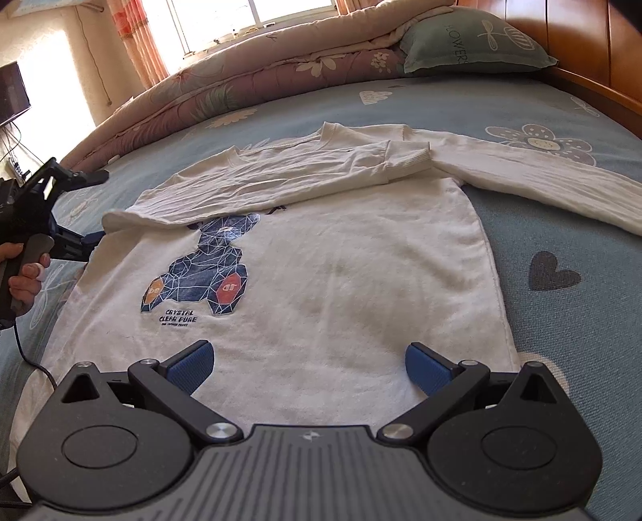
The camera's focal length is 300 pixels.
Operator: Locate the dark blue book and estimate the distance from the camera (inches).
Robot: No dark blue book in view, so I can't say.
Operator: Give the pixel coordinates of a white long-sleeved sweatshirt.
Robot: (x=361, y=280)
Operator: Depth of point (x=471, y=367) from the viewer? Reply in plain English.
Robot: Around 3.2 inches.
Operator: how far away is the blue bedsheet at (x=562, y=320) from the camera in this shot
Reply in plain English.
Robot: About 4.8 inches.
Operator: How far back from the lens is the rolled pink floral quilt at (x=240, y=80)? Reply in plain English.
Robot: The camera is 30.4 inches from the rolled pink floral quilt at (x=240, y=80).
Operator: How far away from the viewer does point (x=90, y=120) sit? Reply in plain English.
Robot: Maybe 67.5 inches.
